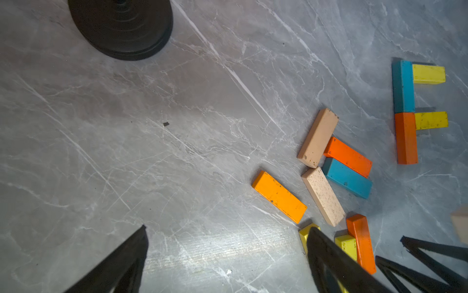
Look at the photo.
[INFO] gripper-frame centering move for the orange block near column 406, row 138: Right: 32.4cm; down: 3.8cm.
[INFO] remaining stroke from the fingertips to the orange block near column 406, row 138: 20.7cm.
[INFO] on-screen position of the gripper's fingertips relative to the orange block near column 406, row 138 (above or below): Below.
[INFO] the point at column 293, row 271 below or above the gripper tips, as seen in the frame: Below.
